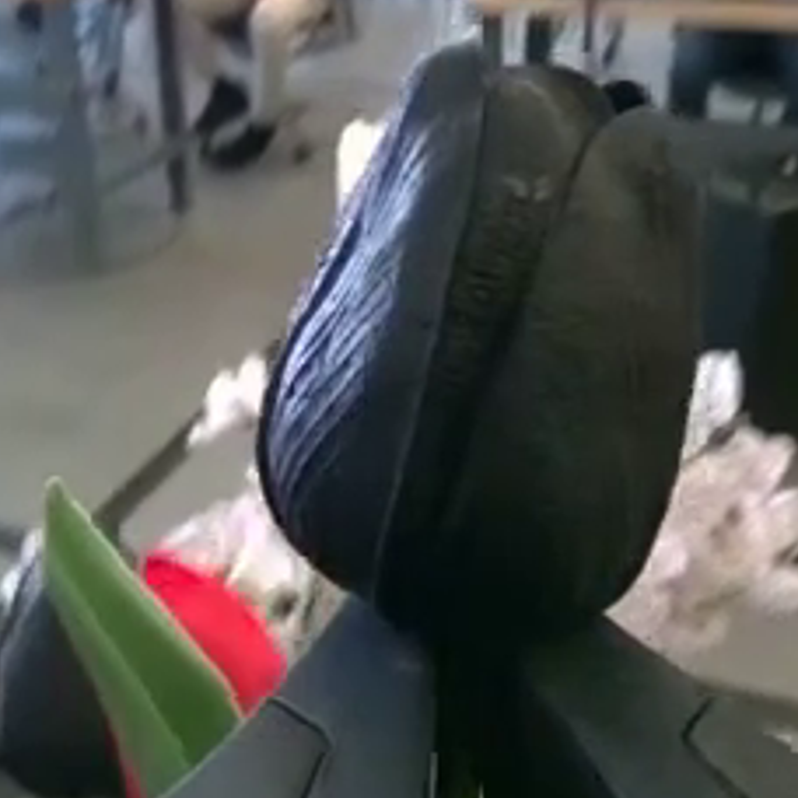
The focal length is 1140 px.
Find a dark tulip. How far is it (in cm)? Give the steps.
Pixel: (467, 449)
Edge pixels: (391, 617), (611, 113)
Size in the image = √((611 - 391)² + (617 - 113)²) = 550 px
Real size ≈ 4.5 cm
Depth = focal length × real size / size in the image = 1140 × 4.5 / 550 = 9.3 cm
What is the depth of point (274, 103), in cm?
414.0
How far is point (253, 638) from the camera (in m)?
0.157
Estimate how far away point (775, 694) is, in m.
1.835
